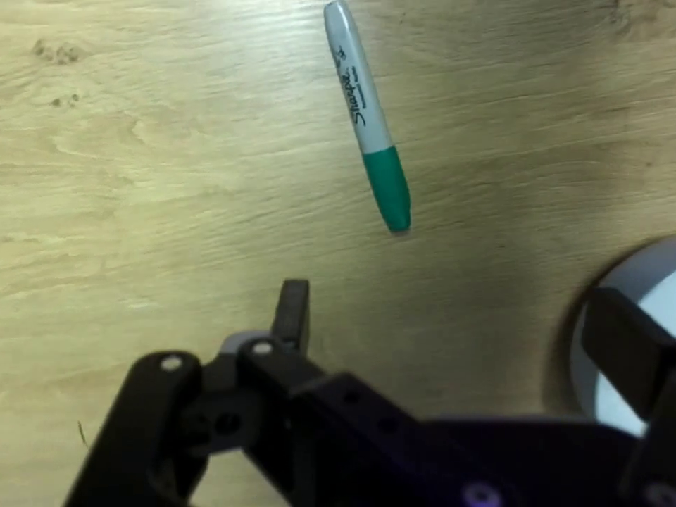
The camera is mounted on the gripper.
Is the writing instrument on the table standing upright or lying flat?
Lying flat
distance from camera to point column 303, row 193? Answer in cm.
Looks like 33.4 cm.
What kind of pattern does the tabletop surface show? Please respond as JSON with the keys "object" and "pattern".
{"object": "tabletop", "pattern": "wood grain"}
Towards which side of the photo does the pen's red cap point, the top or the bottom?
The pen's cap is green rather than red, and it points towards the bottom of the photo.
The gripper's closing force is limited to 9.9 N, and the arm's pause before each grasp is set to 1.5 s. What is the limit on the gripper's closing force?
The gripper's closing force is limited to 9.9 N.
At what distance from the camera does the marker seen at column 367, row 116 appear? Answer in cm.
Roughly 30.6 cm from the viewpoint.
